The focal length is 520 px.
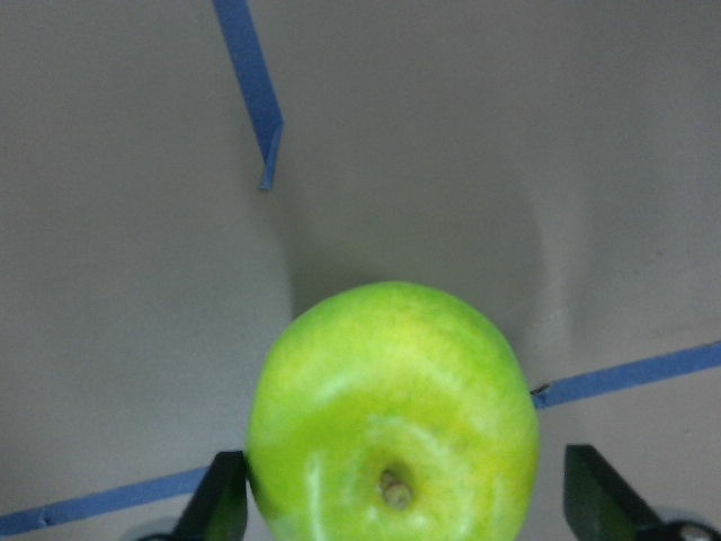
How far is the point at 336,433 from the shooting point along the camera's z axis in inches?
5.01

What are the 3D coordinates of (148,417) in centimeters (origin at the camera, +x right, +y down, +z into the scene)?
(-8.1, 5.5, 19.7)

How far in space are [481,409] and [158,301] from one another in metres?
0.119

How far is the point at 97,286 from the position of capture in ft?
0.602

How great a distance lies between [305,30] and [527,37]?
0.067 metres

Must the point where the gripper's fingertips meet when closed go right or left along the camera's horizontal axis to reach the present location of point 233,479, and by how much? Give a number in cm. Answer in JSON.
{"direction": "left", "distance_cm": 4.5}

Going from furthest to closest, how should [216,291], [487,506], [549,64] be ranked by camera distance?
[216,291], [549,64], [487,506]

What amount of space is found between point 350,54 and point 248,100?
0.115ft

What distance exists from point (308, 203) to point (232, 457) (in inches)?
3.19

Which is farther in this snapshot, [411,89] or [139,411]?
[139,411]

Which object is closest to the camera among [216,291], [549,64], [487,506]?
[487,506]

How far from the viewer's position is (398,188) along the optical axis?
0.561 ft

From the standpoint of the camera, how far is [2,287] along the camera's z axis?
0.185 meters

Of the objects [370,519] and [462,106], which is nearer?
[370,519]

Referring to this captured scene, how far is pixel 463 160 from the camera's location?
6.62 inches

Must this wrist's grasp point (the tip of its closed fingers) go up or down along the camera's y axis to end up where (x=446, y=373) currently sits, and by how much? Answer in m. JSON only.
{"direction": "up", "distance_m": 0.033}

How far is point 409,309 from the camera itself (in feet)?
0.436

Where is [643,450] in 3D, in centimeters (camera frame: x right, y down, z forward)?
(10.5, 6.7, 19.5)

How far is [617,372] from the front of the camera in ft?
0.612

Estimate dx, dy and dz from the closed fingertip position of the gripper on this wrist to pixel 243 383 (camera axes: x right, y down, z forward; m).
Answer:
(-0.055, -0.016, 0.032)

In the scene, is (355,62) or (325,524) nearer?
(325,524)

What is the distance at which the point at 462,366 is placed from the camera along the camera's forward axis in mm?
125

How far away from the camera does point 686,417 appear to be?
0.626 feet

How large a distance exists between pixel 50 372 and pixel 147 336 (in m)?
0.041

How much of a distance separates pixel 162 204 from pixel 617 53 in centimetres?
15.1

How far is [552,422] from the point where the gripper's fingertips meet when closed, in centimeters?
6.7

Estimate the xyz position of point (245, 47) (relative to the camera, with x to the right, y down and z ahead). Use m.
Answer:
(-0.036, -0.068, 0.161)
